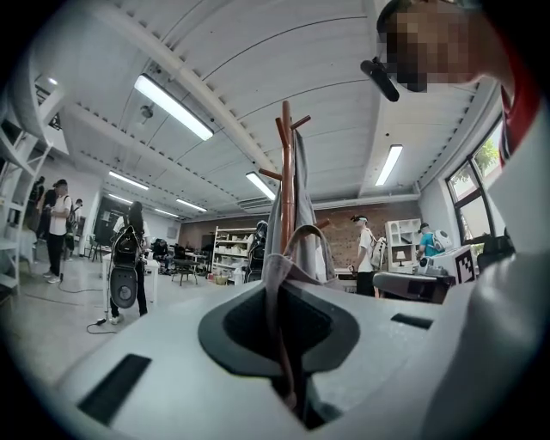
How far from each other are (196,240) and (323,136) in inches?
220.17

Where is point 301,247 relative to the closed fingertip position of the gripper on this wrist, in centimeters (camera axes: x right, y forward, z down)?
(6.3, 23.5, 2.3)

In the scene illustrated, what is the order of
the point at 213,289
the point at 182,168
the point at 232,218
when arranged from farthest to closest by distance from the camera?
1. the point at 232,218
2. the point at 213,289
3. the point at 182,168

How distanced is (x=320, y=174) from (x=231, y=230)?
3.335 m

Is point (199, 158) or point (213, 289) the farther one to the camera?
point (213, 289)

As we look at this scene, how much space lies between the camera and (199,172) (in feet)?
9.420

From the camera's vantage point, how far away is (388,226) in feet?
9.319

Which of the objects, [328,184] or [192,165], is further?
[328,184]

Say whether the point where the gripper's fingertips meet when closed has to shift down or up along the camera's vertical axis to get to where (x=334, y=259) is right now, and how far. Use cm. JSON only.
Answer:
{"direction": "down", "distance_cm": 112.1}

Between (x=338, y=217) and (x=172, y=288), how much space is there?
4810 mm

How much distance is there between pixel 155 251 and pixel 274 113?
5540 millimetres

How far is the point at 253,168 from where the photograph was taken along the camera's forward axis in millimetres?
2754

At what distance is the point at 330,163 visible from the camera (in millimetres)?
2491

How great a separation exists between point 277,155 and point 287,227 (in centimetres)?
241.4

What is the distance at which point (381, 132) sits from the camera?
134.6 cm

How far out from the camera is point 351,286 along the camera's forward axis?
2.898 metres

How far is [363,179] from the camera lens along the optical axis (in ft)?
8.424

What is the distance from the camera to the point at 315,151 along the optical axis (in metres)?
2.207

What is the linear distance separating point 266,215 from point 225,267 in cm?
221.9

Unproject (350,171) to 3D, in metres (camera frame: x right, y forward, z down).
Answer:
(1.733, 2.662, -1.106)

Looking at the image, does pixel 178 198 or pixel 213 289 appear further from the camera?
pixel 178 198

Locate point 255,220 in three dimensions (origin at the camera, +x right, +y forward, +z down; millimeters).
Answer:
(-681, 4483, 45)

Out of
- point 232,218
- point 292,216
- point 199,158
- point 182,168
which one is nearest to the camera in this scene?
point 292,216

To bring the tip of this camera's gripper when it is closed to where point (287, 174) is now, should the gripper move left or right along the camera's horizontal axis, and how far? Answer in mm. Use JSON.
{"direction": "right", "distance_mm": 26}

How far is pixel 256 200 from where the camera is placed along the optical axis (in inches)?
166.34

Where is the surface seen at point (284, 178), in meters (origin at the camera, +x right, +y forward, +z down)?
(0.027, 0.348, -0.113)

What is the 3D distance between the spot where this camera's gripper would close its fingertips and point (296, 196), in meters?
0.334
